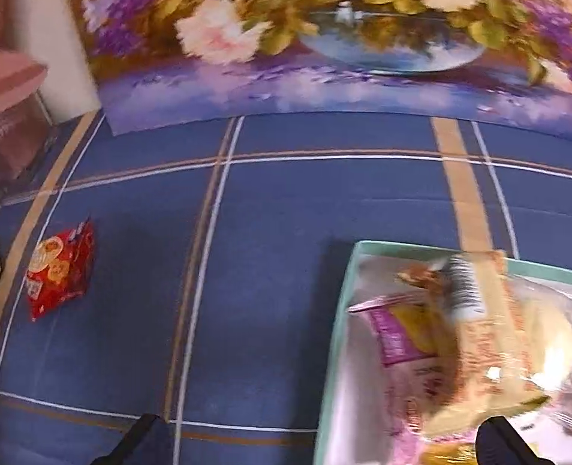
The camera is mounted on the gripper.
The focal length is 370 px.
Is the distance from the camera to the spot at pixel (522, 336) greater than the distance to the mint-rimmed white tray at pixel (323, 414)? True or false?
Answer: false
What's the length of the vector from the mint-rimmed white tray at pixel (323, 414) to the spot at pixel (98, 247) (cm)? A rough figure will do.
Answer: 24
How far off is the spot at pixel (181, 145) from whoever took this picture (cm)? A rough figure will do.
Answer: 36
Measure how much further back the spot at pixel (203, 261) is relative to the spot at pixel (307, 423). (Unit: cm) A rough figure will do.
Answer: 8
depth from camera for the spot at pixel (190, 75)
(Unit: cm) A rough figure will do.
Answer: 35
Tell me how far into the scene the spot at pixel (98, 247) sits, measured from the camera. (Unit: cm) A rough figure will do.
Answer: 30
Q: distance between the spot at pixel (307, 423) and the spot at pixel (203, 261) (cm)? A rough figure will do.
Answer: 14
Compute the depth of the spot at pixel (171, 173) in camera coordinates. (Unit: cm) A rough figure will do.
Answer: 34
